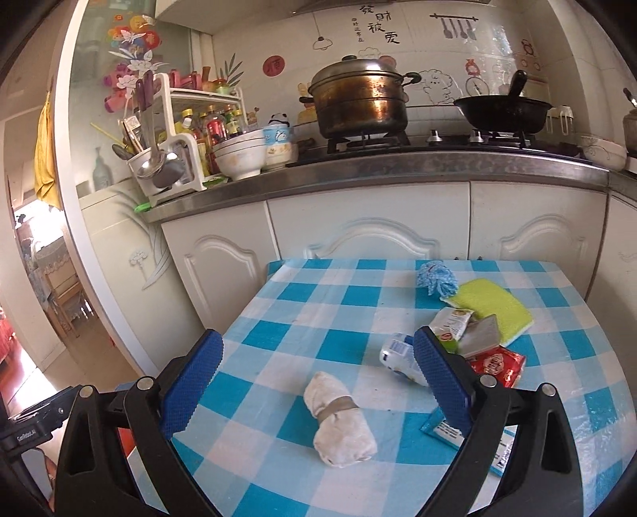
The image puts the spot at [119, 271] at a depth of 22 inches.
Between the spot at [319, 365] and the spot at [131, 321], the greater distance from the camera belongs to the spot at [131, 321].
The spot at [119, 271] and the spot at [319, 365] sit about 27 inches from each other.
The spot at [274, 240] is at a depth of 21 inches.
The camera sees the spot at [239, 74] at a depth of 32 inches.
